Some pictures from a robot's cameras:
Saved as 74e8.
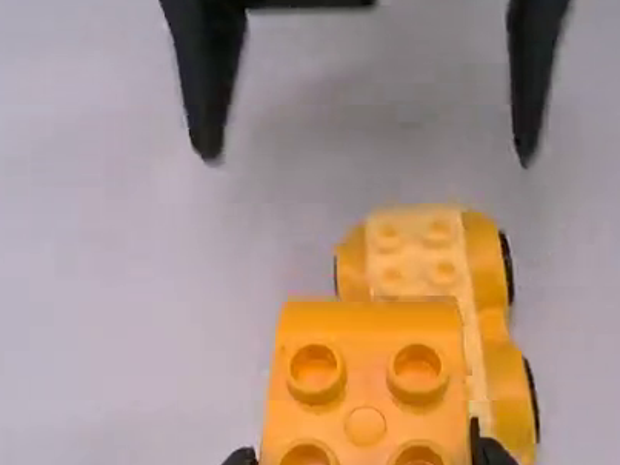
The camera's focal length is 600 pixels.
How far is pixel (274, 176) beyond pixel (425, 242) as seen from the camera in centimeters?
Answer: 8.9 cm
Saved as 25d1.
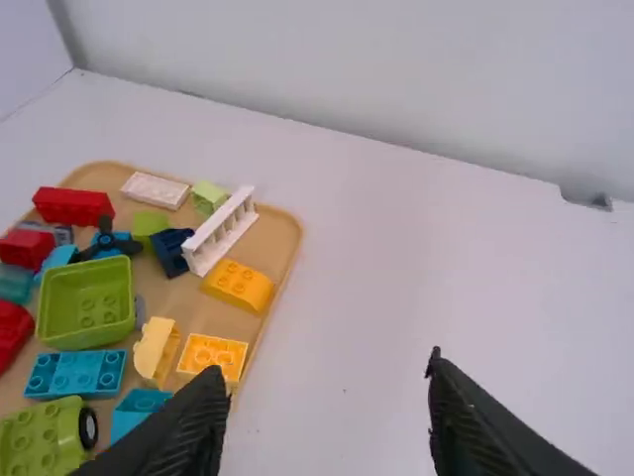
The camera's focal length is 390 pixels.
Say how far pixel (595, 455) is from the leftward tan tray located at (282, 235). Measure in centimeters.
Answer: 33.4 cm
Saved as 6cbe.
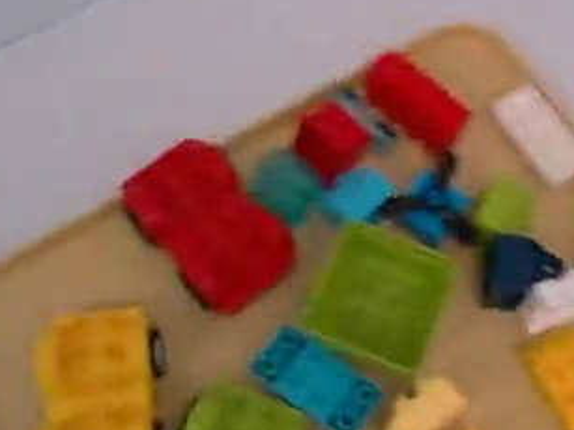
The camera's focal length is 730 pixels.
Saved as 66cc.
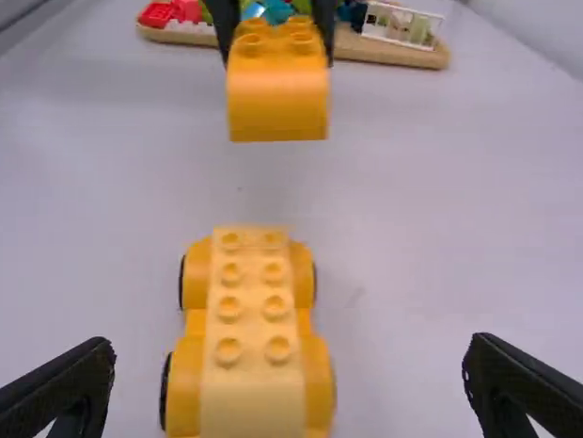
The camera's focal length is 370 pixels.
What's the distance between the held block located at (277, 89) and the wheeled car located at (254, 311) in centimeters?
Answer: 7.5 cm
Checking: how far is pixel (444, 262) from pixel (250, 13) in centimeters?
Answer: 37.0 cm
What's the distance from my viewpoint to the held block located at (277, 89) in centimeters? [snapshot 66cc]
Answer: 11.8 cm
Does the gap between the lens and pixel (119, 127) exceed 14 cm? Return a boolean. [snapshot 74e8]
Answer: true
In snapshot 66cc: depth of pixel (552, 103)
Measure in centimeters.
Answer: 41.5 cm
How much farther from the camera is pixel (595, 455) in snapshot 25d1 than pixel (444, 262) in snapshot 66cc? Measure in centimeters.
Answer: 9.4 cm
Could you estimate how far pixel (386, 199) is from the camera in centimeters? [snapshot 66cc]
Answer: 25.2 cm
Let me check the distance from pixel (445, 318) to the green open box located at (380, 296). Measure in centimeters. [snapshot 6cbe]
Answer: 4.5 cm
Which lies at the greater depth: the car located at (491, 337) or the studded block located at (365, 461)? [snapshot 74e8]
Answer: the car
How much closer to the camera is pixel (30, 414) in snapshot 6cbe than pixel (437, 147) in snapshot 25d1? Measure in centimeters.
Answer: 16.8 cm
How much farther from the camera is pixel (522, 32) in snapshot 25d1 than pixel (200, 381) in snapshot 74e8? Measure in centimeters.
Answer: 20.0 cm
